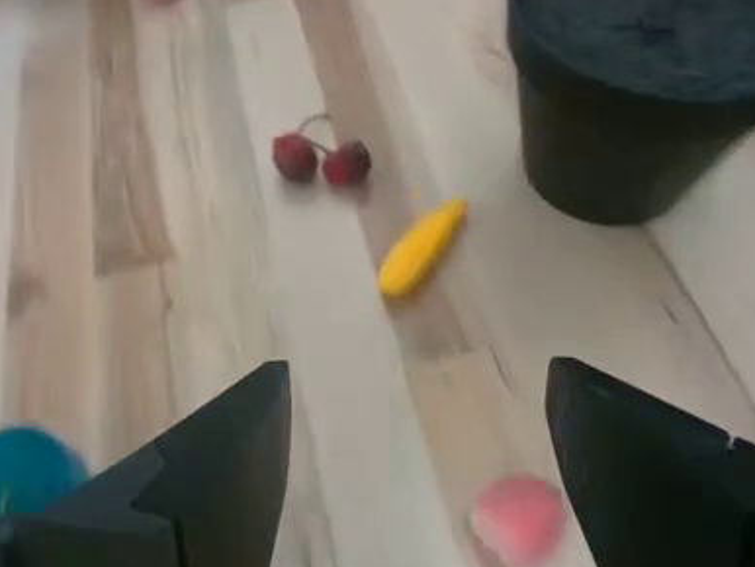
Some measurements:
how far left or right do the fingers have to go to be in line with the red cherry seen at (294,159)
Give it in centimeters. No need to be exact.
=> Left 4 centimeters.
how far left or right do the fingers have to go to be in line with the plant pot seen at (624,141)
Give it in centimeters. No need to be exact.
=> Right 9 centimeters.
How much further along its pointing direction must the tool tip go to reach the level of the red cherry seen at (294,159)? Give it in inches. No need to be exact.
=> 9 inches.
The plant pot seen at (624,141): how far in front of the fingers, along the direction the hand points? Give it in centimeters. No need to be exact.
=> 14 centimeters.
